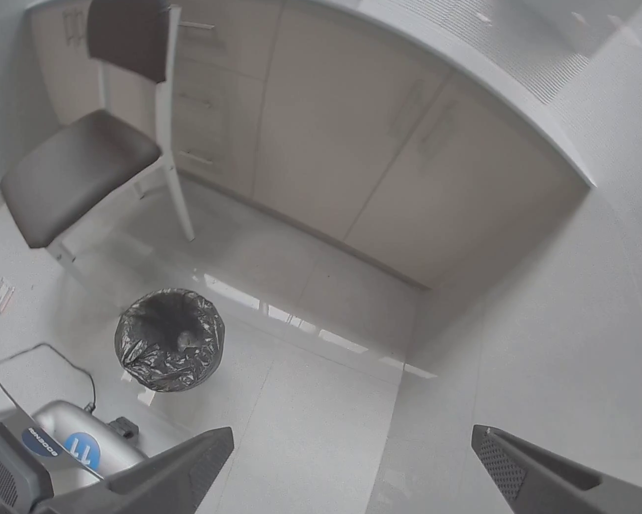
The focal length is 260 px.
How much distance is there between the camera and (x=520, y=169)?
1.640 feet

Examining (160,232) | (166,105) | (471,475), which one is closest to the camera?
(471,475)

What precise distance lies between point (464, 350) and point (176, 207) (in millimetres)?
985

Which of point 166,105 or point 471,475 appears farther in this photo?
point 166,105

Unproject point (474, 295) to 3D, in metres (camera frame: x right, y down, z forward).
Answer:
(0.475, 0.107, 0.701)

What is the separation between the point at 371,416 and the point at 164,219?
42.90 inches

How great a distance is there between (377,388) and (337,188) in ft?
2.31

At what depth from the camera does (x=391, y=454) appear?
0.66 meters

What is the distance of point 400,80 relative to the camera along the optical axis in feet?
1.60

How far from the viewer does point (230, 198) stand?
1.09 m

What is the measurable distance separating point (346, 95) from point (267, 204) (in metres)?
0.50

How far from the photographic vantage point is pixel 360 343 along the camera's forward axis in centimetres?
90.7

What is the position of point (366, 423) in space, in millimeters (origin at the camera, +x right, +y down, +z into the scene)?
(150, 570, 755)

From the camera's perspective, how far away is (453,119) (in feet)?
1.64

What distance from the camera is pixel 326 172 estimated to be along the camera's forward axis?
2.470 feet

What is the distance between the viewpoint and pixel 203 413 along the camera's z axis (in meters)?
0.66

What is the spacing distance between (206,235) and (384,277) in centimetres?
75.4

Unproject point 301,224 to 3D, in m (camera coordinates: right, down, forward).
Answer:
(-0.078, -0.137, 1.068)

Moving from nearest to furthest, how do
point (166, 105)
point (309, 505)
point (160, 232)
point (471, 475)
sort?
point (471, 475) < point (166, 105) < point (309, 505) < point (160, 232)

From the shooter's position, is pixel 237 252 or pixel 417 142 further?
pixel 237 252

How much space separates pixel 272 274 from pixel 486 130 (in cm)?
80.4

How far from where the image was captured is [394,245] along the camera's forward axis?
0.88 m

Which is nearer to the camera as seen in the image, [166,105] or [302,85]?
[166,105]
